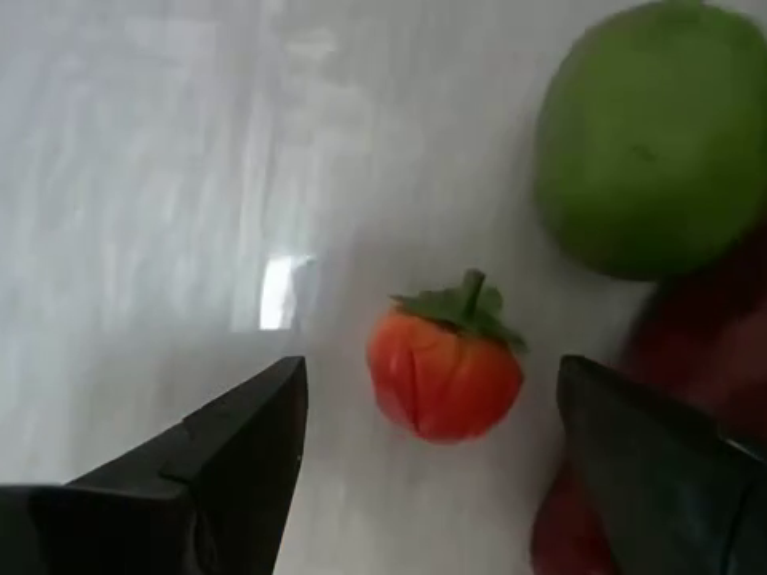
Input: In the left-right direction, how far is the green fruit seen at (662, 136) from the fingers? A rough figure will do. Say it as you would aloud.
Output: right by four centimetres
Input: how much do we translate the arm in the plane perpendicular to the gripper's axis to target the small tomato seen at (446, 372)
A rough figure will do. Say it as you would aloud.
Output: right by zero centimetres, up by one centimetre
